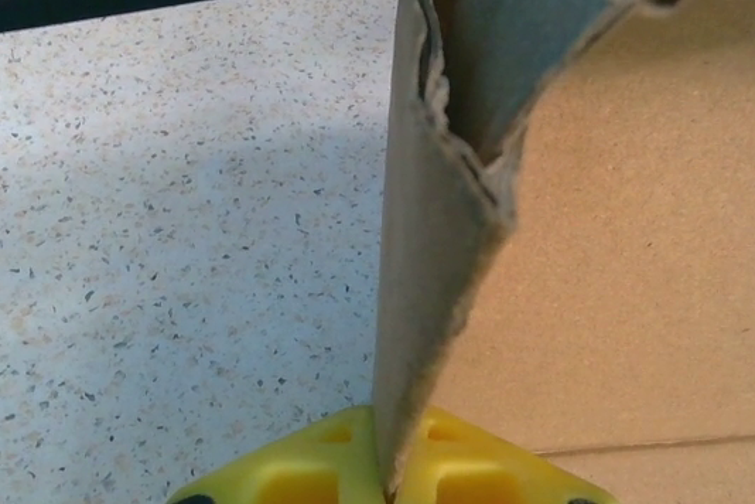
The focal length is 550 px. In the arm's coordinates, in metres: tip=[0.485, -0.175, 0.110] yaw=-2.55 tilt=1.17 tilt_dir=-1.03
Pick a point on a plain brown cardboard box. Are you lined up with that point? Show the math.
Plain brown cardboard box: at (631, 230)
Spot straight below the gripper: (389, 439)
Error right in the image ≈ 0.057 m
Error up in the image ≈ 0.053 m
Image right, in the arm's axes = (cos(yaw), sin(yaw)) = (cos(-2.55), sin(-2.55)) = (-0.830, -0.558)
Image up, in the arm's axes = (-sin(yaw), cos(yaw)) = (0.558, -0.830)
Move = error right × image right + error up × image up = 0.057 × (-0.830, -0.558) + 0.053 × (0.558, -0.830) = (-0.018, -0.076) m
New position = tip + move = (0.485, -0.175) + (-0.018, -0.076) = (0.467, -0.251) m
Distance to move = √((-0.018)² + (-0.076)²) = 0.078 m
Lined up (within 0.02 m)? 0.078 ≥ 0.02, so no
